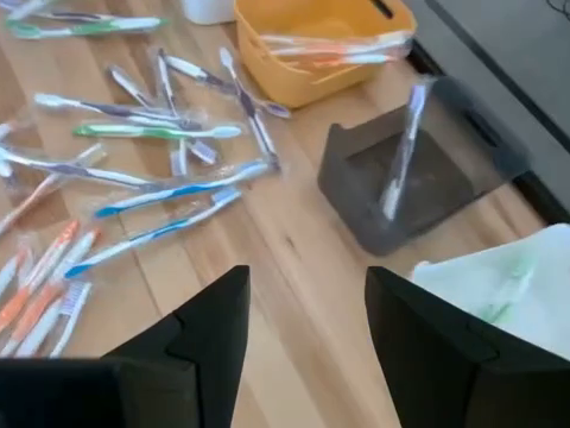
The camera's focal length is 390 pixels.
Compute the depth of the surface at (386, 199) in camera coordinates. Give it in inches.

16.5 inches

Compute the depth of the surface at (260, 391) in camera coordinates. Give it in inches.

13.3 inches

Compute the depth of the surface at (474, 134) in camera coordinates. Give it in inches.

18.1 inches

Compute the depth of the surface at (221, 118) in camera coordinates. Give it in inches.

18.1 inches

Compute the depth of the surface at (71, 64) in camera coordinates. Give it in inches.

18.0 inches

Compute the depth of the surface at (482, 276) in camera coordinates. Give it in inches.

16.6 inches

